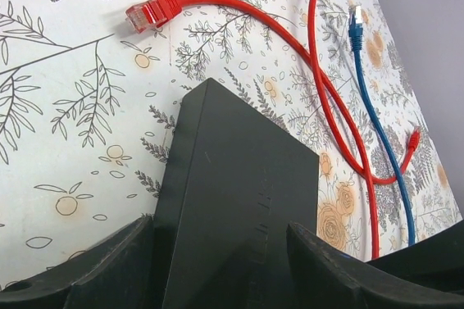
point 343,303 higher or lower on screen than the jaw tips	lower
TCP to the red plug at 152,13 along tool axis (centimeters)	8
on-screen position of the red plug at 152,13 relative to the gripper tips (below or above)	above
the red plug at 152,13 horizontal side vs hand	left
